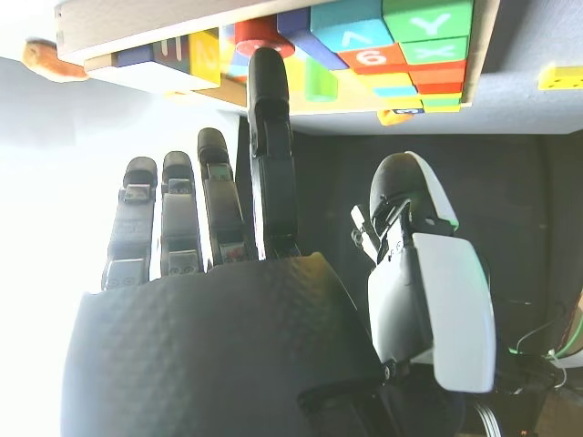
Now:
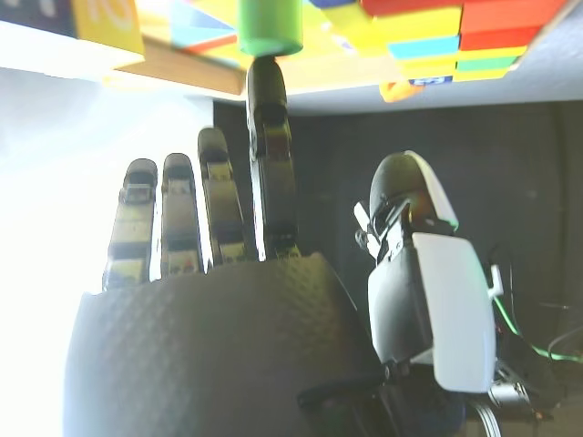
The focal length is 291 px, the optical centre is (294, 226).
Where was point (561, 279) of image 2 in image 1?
[544, 297]
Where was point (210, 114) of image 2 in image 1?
[237, 129]
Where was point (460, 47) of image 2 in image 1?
[418, 92]
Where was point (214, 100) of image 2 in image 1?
[240, 116]
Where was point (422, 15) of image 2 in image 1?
[388, 75]
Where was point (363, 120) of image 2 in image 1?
[367, 142]
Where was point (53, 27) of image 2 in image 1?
[181, 67]
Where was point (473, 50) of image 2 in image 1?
[428, 94]
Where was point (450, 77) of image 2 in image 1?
[422, 109]
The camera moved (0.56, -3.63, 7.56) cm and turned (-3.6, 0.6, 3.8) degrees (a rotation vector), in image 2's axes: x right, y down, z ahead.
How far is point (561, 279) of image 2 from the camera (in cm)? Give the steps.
Same point in image 1: (544, 297)
Lens distortion: too large to triangulate
Depth by eye ≈ 75.4 cm
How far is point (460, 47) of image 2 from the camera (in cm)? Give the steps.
Same point in image 1: (418, 92)
Lens distortion: too large to triangulate
Depth by eye ≈ 13.2 cm
